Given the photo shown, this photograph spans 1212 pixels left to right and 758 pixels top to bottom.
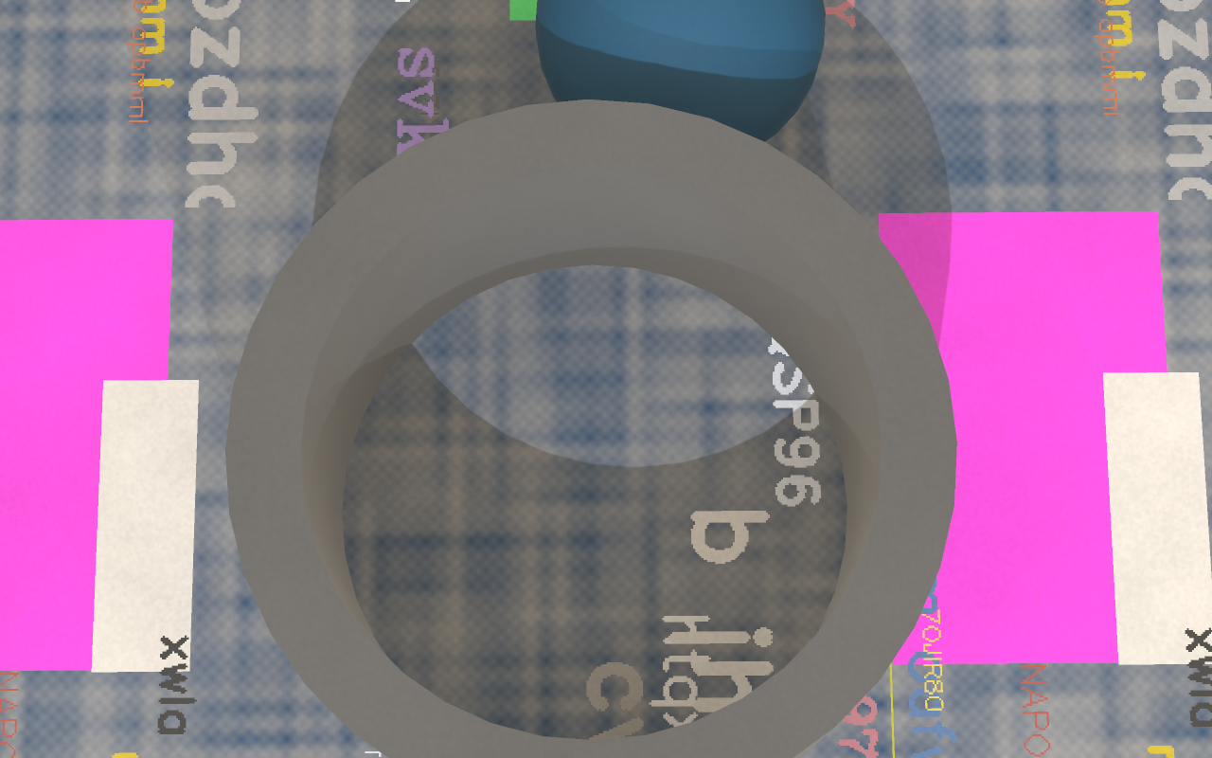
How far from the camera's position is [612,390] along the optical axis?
0.36m

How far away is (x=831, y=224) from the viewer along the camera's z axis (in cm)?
31.9

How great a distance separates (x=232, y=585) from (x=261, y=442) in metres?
0.05

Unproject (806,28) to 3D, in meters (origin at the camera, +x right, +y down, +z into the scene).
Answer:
(0.029, -0.050, 0.342)

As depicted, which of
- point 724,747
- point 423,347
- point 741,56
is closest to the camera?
point 724,747

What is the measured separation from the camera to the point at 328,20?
37.7 centimetres

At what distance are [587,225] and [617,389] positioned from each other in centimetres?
3.0

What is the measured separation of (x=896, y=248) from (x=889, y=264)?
5.1 centimetres

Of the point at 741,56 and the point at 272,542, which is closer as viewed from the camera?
the point at 272,542

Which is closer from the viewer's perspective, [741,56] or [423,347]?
[741,56]

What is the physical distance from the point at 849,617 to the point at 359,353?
0.268 feet

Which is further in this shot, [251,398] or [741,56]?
[741,56]

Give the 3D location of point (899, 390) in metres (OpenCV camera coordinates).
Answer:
(0.038, 0.002, 0.314)

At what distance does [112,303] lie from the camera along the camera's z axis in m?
0.37

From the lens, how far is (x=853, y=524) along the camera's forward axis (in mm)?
346

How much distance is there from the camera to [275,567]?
30.9 cm

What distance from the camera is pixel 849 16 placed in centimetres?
37.6

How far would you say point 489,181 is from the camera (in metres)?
0.32

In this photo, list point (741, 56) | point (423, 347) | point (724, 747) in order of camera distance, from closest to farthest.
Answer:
point (724, 747), point (741, 56), point (423, 347)

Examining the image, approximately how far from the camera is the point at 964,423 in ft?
1.19

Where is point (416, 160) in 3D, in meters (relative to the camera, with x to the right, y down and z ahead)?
(-0.026, -0.029, 0.321)

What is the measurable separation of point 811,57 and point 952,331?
0.05m

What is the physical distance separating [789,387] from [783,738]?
2.93 inches
